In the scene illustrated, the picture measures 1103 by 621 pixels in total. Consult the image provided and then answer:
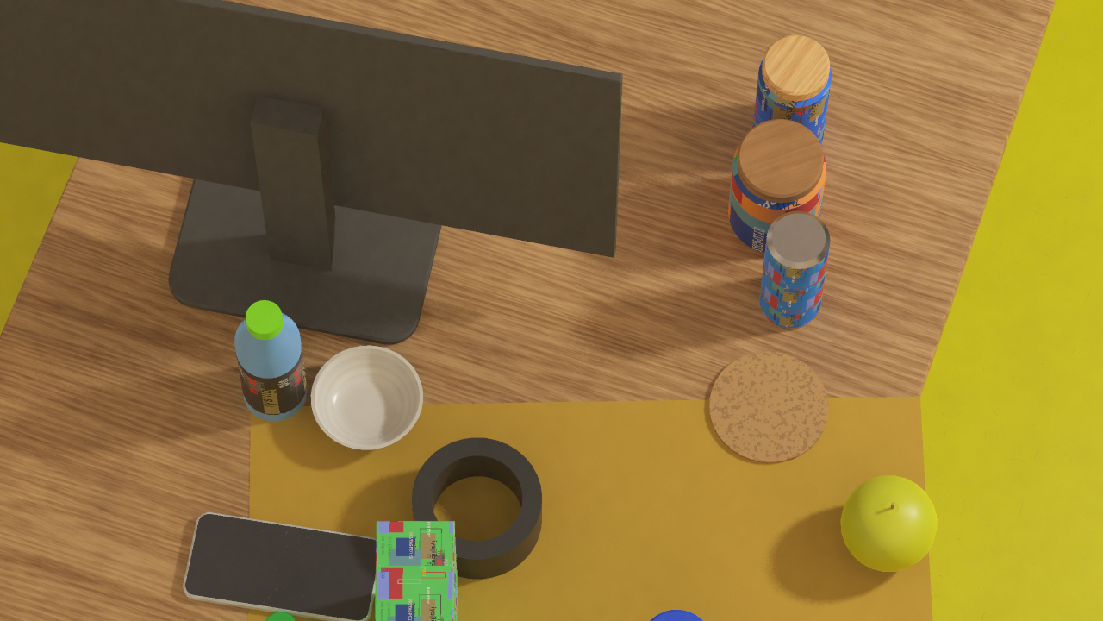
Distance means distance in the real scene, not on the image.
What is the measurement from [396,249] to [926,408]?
3.073 ft

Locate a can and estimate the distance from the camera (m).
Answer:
(794,269), 3.559 m

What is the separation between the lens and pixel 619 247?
3707 millimetres

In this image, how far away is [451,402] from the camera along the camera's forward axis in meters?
3.65

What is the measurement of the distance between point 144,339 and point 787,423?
21.85 inches

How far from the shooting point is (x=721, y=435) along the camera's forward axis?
143.06 inches

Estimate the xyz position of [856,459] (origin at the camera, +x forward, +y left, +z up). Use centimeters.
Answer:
(363.0, -25.9, -12.6)

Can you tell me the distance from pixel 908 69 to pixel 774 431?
36.8 cm

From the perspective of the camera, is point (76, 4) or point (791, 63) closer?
point (76, 4)

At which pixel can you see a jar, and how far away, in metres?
(794, 84), 3.615 metres

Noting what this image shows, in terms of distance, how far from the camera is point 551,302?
368.7 centimetres

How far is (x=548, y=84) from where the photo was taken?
3331mm

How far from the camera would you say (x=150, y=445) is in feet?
11.92

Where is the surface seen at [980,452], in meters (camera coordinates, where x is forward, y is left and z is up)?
(4.437, -0.444, -0.147)

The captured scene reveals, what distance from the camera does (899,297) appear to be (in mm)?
3690

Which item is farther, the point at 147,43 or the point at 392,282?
the point at 392,282

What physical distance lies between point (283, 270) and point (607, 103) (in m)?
0.46

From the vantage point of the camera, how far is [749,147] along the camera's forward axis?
361.6cm
